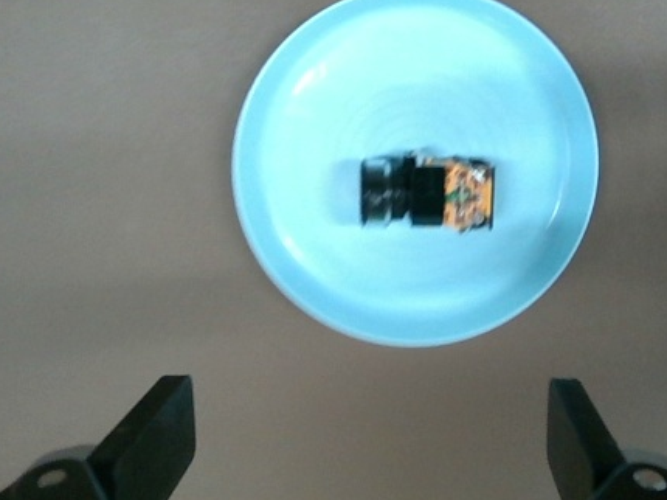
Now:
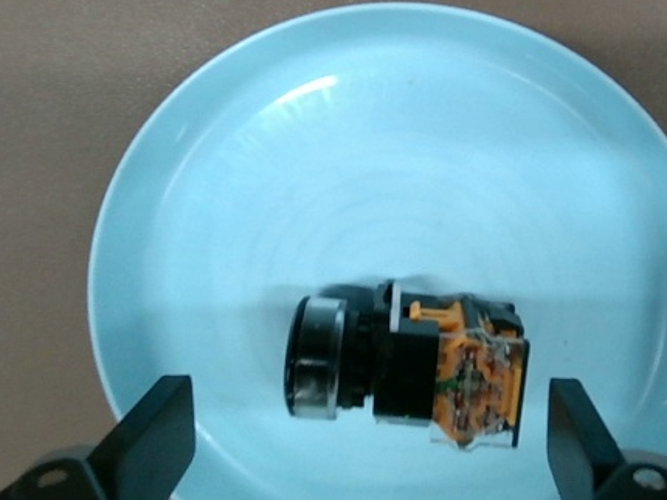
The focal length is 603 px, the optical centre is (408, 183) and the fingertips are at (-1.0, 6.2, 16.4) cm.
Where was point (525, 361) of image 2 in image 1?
[492, 179]
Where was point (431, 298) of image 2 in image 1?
[436, 158]
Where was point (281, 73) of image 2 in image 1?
[336, 33]
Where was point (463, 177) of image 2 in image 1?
[447, 85]
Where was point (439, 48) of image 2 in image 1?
[428, 10]
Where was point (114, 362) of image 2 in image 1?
[250, 211]
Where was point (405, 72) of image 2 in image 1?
[409, 26]
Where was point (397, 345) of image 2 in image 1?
[422, 174]
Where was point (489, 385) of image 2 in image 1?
[474, 194]
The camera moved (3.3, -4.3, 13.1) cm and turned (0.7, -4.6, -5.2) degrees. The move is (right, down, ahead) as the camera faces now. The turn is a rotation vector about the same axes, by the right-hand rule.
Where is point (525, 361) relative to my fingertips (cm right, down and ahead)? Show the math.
In image 1: (492, 179)
Lens distortion: small
Corrected for the turn = (492, 179) rotated by (-0.7, 4.6, 5.2) degrees = (542, 196)
Shift in y = 196 − 361 = -165 px
Pixels from centre = 196 − 183 = 13 px
Depth = (focal length × move down − pixels from centre × move ahead) ÷ shift = (603 × (-4.3) − 13 × 13.1) ÷ (-165) = (-2592.9 − 170.3) ÷ (-165) = -2763.2 ÷ (-165) = 16.7 cm
Right of the camera = (x − centre x) × depth ÷ focal length = (525 − 408) × 16.7 ÷ 603 = 3.2 cm
Down from the camera = (y − centre y) × depth ÷ focal length = (361 − 183) × 16.7 ÷ 603 = 4.9 cm
From the fingertips = (right, down, depth) − fingertips = (3.2, 4.9, 16.7) − (-1.0, 6.2, 16.4) = (4.2, -1.3, 0.3) cm
Between the fingers? maybe
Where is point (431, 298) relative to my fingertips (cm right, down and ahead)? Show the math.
In image 1: (436, 158)
Lens distortion: small
Corrected for the turn = (436, 158) rotated by (-0.7, 4.6, 5.2) degrees = (487, 170)
Shift in y = 170 − 298 = -128 px
Pixels from centre = 170 − 183 = -13 px
Depth = (focal length × move down − pixels from centre × move ahead) ÷ shift = (603 × (-4.3) − (-13) × 13.1) ÷ (-128) = (-2592.9 − (-170.3)) ÷ (-128) = -2422.6 ÷ (-128) = 18.9 cm
Right of the camera = (x − centre x) × depth ÷ focal length = (431 − 408) × 18.9 ÷ 603 = 0.7 cm
Down from the camera = (y − centre y) × depth ÷ focal length = (298 − 183) × 18.9 ÷ 603 = 3.6 cm
From the fingertips = (right, down, depth) − fingertips = (0.7, 3.6, 18.9) − (-1.0, 6.2, 16.4) = (1.7, -2.6, 2.5) cm
Between the fingers? no
